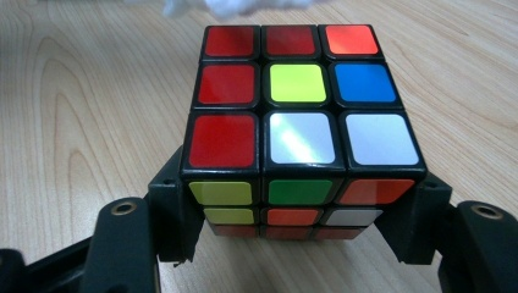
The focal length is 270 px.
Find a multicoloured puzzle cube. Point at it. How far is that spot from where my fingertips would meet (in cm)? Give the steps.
Where the fingertips would meet: at (279, 161), depth: about 11.2 cm
Multicoloured puzzle cube: at (303, 160), depth: about 5.4 cm
Ahead = object depth - fingertip depth = 5.4 - 11.2 = -5.8 cm
Right of the fingertips: about 0.0 cm
Down from the fingertips: about -0.4 cm
Straight-line distance = sqrt(ahead^2 + right^2 + down^2) = sqrt((-5.8)^2 + 0.0^2 + (-0.4)^2) = 5.8 cm
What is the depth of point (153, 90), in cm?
16.7
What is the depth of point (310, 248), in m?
0.114
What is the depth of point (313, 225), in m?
0.080
